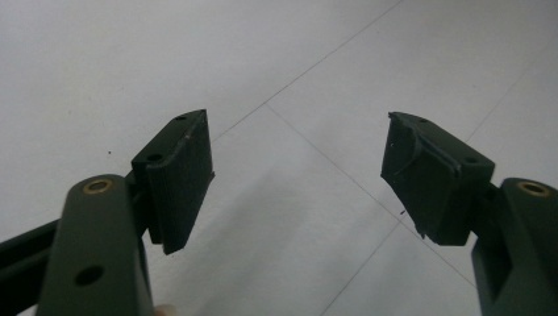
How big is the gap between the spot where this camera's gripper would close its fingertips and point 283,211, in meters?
0.039

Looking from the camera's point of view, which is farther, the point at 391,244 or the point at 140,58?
the point at 140,58

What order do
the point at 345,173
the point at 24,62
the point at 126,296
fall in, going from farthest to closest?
1. the point at 24,62
2. the point at 345,173
3. the point at 126,296

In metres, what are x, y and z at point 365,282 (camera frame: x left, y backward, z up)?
(-0.036, -0.120, -0.052)

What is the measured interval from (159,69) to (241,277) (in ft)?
0.422

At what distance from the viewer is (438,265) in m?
0.123

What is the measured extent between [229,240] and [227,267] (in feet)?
0.038

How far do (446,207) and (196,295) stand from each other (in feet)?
0.322

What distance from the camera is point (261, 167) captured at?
14.3 centimetres

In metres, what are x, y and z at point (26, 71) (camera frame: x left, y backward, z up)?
(0.150, -0.168, 0.051)

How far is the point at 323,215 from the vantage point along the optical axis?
0.133 m

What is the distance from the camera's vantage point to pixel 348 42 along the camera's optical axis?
7.22 inches

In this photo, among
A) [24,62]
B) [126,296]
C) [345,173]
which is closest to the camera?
[126,296]

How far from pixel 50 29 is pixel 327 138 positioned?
19.2cm

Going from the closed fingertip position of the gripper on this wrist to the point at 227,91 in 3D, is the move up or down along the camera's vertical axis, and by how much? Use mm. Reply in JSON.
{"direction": "up", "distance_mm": 34}

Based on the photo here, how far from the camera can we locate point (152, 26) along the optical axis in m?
0.188

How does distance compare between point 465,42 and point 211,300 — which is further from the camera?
point 465,42

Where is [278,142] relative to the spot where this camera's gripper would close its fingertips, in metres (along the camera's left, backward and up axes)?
(0.005, -0.042, 0.003)

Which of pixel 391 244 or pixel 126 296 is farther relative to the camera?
pixel 391 244

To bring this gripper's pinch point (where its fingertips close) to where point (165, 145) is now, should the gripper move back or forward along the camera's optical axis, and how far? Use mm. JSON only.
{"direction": "back", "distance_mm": 24}

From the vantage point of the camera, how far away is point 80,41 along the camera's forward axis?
0.592 ft

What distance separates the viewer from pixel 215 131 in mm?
152

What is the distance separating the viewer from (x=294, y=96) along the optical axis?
0.163 metres

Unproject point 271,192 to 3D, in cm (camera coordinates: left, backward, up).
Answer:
(0.4, -13.7, -1.7)

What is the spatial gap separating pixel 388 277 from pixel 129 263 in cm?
10.5

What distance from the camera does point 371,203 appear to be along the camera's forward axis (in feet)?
0.444

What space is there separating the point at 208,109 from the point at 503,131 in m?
0.162
